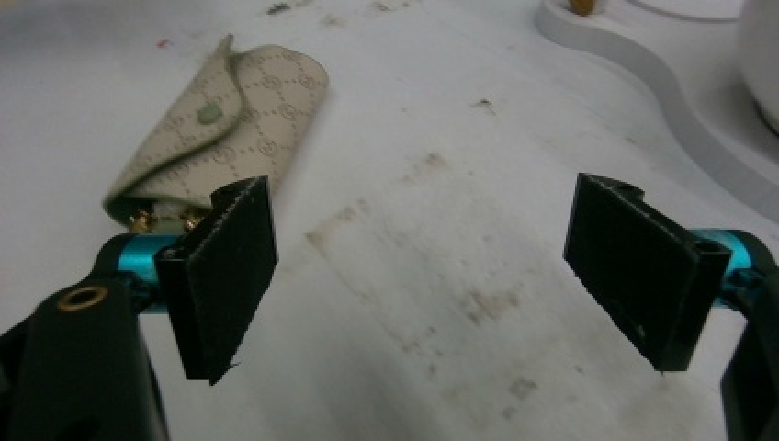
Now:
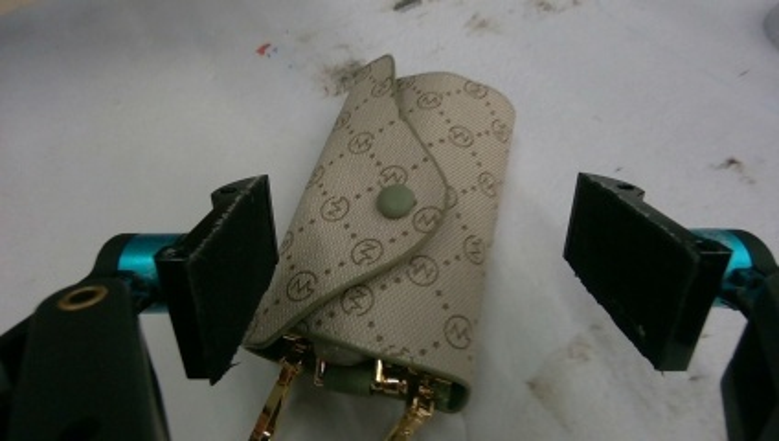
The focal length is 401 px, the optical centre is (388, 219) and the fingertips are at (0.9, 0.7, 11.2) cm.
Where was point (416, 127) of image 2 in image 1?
[239, 76]
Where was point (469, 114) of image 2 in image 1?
[281, 69]
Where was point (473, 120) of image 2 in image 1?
[283, 72]
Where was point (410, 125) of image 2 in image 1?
[235, 75]
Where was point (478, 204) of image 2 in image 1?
[277, 123]
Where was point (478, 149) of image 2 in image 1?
[284, 90]
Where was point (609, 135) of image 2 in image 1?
[404, 89]
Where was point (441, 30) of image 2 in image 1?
[301, 26]
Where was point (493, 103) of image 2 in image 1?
[303, 63]
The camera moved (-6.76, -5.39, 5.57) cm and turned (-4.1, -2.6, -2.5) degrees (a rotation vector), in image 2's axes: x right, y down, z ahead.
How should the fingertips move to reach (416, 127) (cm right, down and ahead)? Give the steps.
Match in image 1: (239, 76)
Lens distortion: small
With the camera's turn undone = (239, 76) rotated by (4.1, 2.6, 2.5) degrees = (262, 39)
Disparity in x = 262 − 416 = -154 px
Pixels from centre = 262 − 388 = -126 px
Depth = (focal length × move right − pixels from centre × move ahead) / disparity = (401 × (-6.76) − (-126) × 5.57) / (-154) = (-2710.76 − (-701.82)) / (-154) = -2008.94 / (-154) = 13.0 cm
Right of the camera = (x − centre x) × depth / focal length = (416 − 388) × 13.0 / 401 = 0.9 cm
Down from the camera = (y − centre y) × depth / focal length = (127 − 219) × 13.0 / 401 = -3.0 cm
Offset = (right, down, depth) − fingertips = (0.9, -3.0, 13.0) − (0.9, 0.7, 11.2) = (0.0, -3.7, 1.8) cm
Between the fingers? no
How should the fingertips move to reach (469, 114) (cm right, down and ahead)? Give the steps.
Match in image 1: (281, 69)
Lens distortion: small
With the camera's turn undone = (281, 69) rotated by (4.1, 2.6, 2.5) degrees = (305, 33)
Disparity in x = 305 − 469 = -164 px
Pixels from centre = 305 − 388 = -83 px
Depth = (focal length × move right − pixels from centre × move ahead) / disparity = (401 × (-6.76) − (-83) × 5.57) / (-164) = (-2710.76 − (-462.31)) / (-164) = -2248.45 / (-164) = 13.7 cm
Right of the camera = (x − centre x) × depth / focal length = (469 − 388) × 13.7 / 401 = 2.8 cm
Down from the camera = (y − centre y) × depth / focal length = (114 − 219) × 13.7 / 401 = -3.6 cm
Offset = (right, down, depth) − fingertips = (2.8, -3.6, 13.7) − (0.9, 0.7, 11.2) = (1.9, -4.3, 2.5) cm
Between the fingers? no
